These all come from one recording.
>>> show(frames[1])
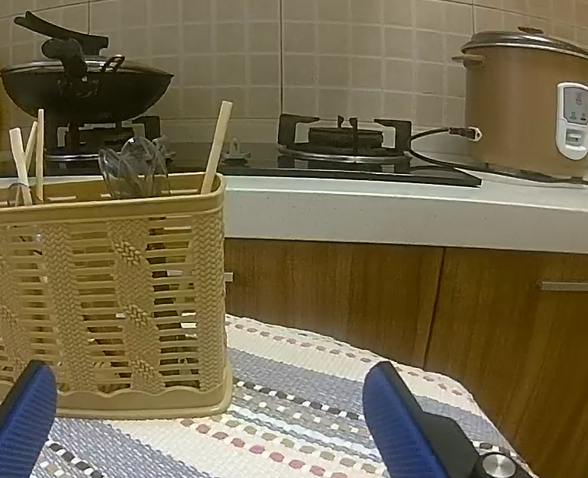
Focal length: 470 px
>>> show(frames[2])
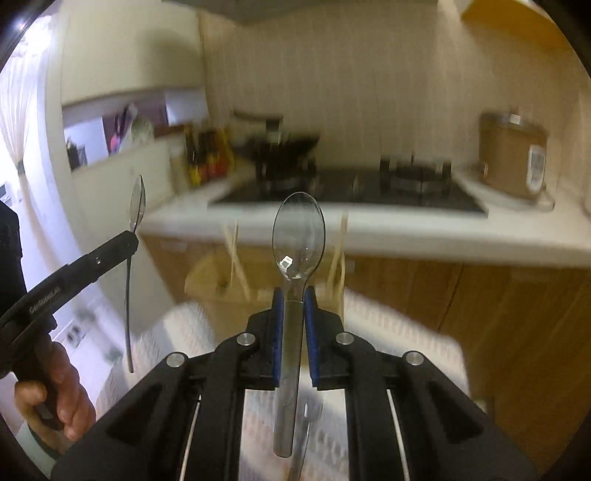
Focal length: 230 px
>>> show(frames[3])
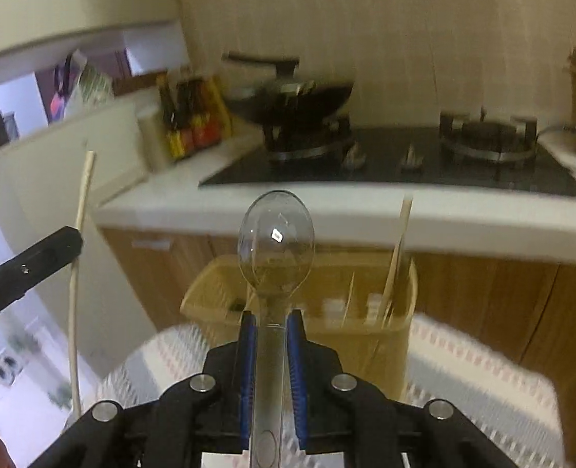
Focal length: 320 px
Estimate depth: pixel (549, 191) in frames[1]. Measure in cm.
58.1 centimeters.
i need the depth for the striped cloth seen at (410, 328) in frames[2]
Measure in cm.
30.1 centimeters.
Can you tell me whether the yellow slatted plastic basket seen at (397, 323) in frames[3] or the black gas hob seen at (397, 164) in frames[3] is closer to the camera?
The yellow slatted plastic basket.
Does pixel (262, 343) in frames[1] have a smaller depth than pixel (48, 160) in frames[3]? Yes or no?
Yes.
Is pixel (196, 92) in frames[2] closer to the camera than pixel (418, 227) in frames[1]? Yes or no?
No.
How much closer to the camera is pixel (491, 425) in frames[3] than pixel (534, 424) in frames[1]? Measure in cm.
37.2 centimeters.
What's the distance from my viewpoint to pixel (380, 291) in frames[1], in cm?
51.5 centimeters.
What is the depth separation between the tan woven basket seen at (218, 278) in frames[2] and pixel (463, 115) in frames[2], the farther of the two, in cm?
30.2 centimeters.
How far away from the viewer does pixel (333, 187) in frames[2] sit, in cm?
60.7 centimeters.
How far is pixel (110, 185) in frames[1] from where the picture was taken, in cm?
25.1 centimeters.
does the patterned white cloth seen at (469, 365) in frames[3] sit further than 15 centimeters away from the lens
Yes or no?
Yes.
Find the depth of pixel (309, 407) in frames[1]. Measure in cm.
30.1 centimeters.
